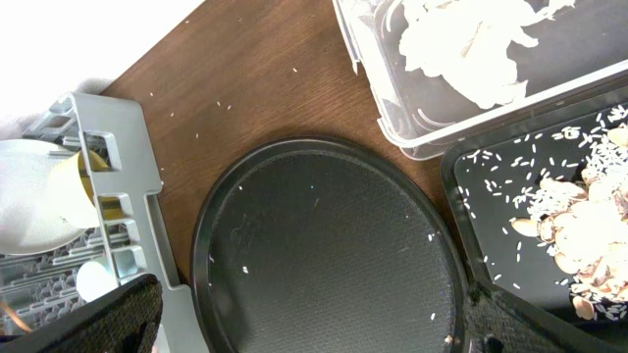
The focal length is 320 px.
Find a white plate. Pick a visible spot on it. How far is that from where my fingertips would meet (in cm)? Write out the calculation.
Where the fingertips would meet: at (310, 292), depth ~ 9.5 cm
White plate: at (35, 230), depth ~ 48.4 cm
Ahead = object depth - fingertip depth = 48.4 - 9.5 = 38.9 cm
Right of the fingertips ~ -42.3 cm
Down from the fingertips ~ 5.0 cm
Distance = sqrt(ahead**2 + right**2 + down**2) = sqrt(38.9**2 + (-42.3)**2 + 5.0**2) = 57.7 cm
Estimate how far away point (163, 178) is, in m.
0.51
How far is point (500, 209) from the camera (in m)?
0.29
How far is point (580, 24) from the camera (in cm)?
26.0
